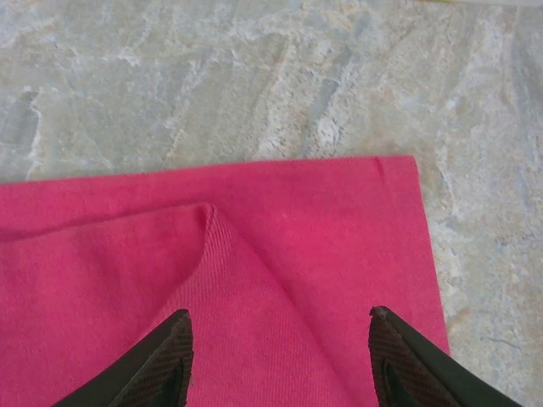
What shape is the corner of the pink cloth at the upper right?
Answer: It is roughly a right angle.
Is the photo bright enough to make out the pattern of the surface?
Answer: Yes, the lighting is soft but clear enough to show the surface's mottled pattern.
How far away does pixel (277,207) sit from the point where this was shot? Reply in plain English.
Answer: Looks like 175 mm.
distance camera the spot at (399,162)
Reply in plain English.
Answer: Somewhere near 190 mm.
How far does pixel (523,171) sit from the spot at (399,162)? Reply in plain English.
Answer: It comes to 83 mm.
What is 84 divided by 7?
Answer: 84 divided by 7 is 12.
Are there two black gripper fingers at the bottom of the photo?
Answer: Yes, two black gripper fingers reach in from the bottom edge.
